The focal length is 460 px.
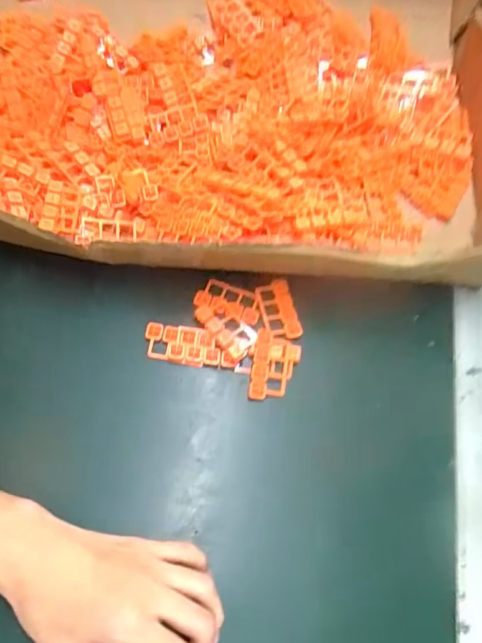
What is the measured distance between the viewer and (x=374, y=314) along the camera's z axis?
0.412m

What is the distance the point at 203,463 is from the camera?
0.320 meters

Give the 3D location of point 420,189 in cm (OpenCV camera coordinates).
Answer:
(15.5, -10.5, 47.9)

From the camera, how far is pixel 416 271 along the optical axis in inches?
15.35

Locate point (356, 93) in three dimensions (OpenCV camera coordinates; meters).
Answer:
(0.100, -0.196, 0.510)

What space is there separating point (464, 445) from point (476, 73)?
13.73 inches

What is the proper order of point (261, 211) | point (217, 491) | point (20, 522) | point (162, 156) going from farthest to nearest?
point (162, 156) > point (261, 211) > point (217, 491) > point (20, 522)

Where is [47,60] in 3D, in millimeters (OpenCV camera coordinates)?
(-184, -226, 476)

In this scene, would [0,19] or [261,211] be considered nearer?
[261,211]

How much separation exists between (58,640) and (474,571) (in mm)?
281

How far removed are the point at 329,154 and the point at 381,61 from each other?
0.473ft

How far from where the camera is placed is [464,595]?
298 millimetres

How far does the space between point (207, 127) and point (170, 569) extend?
390 mm

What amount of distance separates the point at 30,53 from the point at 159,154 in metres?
0.160

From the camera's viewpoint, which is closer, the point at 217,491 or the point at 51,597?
the point at 51,597

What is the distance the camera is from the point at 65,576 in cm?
22.1

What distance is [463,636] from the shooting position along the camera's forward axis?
283 millimetres

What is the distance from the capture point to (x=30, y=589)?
0.711 feet

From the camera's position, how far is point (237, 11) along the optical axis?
566 millimetres

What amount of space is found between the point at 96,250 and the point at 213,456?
17.7cm

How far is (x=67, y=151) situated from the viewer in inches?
16.68

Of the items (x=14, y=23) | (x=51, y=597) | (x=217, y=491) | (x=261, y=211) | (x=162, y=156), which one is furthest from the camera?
(x=14, y=23)
